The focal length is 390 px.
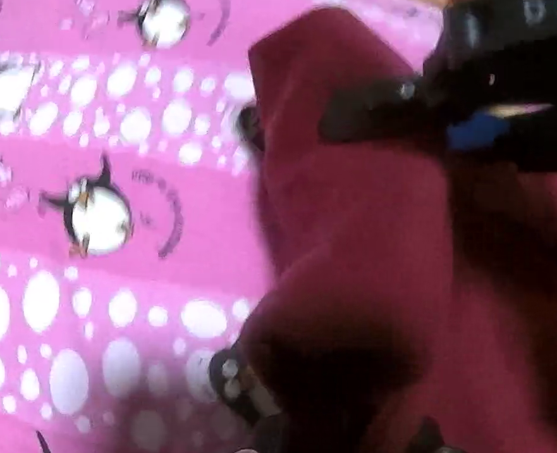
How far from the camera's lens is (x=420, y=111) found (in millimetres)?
109

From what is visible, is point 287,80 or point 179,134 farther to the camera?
point 179,134

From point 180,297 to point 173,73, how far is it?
136mm

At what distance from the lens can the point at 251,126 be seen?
0.216 metres

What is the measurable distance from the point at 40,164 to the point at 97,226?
5.7 cm

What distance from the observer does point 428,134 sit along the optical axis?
0.120 metres

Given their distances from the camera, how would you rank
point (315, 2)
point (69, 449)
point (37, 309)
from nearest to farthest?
point (69, 449) → point (37, 309) → point (315, 2)

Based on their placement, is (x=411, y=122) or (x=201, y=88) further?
(x=201, y=88)

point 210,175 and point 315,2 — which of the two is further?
point 315,2

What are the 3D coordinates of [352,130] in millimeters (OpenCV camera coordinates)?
(24, -33, 127)

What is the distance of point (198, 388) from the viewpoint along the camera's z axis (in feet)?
0.441

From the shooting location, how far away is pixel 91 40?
0.217 meters

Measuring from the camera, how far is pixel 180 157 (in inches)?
7.96

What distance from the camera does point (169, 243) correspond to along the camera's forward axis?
0.172m

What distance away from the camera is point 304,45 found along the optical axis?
151 millimetres

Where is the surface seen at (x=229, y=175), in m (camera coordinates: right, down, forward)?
(-0.026, -0.027, 0.202)

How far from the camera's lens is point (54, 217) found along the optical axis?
16.5 cm

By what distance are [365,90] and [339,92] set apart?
1.5 centimetres

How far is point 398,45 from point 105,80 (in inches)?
7.39

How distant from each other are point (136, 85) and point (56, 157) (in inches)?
2.47

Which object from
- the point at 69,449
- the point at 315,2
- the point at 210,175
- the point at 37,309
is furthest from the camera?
the point at 315,2

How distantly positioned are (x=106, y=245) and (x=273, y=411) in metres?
0.101

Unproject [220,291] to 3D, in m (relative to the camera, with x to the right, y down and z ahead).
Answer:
(-0.025, 0.027, 0.163)
